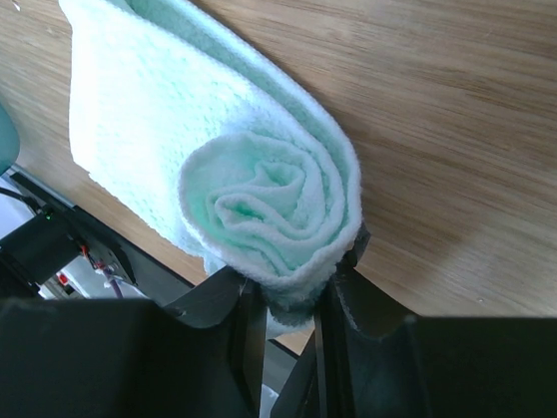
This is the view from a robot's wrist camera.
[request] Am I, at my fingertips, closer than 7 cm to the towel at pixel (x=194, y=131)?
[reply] Yes
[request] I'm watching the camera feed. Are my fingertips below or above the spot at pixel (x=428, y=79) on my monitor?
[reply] Below
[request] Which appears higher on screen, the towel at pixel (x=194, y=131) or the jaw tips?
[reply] The towel at pixel (x=194, y=131)
